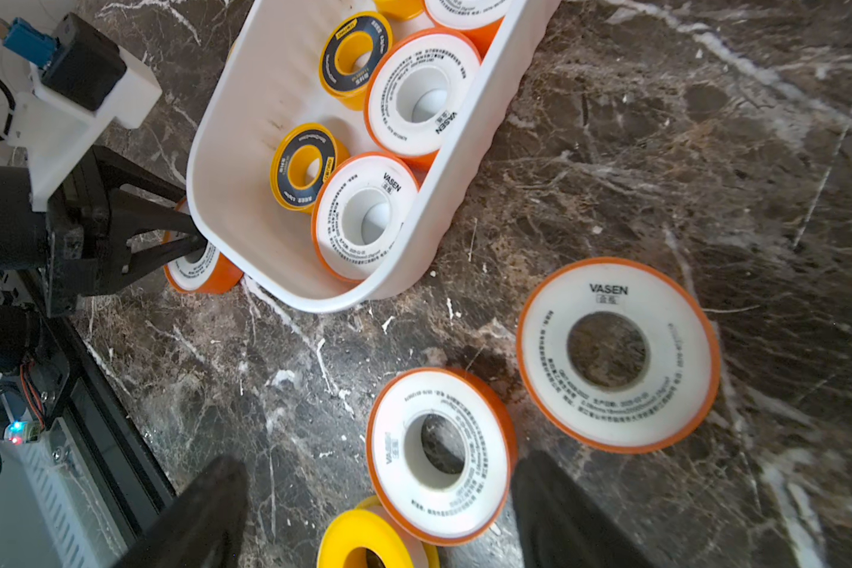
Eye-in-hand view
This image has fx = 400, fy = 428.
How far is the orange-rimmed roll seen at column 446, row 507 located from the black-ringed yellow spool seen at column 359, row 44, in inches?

10.0 inches.

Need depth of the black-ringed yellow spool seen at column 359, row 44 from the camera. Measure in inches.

10.5 inches.

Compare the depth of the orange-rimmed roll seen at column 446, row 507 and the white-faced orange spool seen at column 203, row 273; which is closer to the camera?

The orange-rimmed roll.

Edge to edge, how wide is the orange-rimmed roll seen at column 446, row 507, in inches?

2.9 inches.

